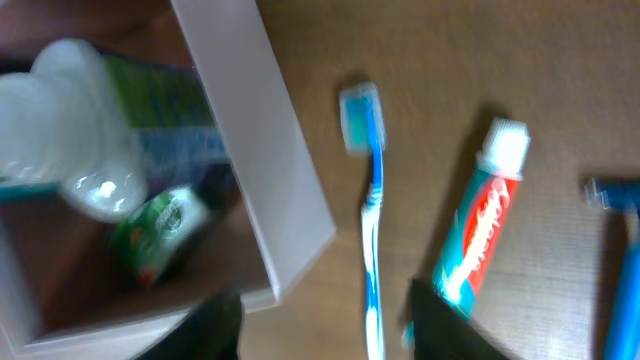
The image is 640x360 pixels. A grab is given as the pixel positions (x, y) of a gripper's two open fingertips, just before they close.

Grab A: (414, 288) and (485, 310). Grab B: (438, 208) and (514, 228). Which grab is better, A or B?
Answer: B

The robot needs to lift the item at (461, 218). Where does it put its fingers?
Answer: [[434, 208], [518, 229]]

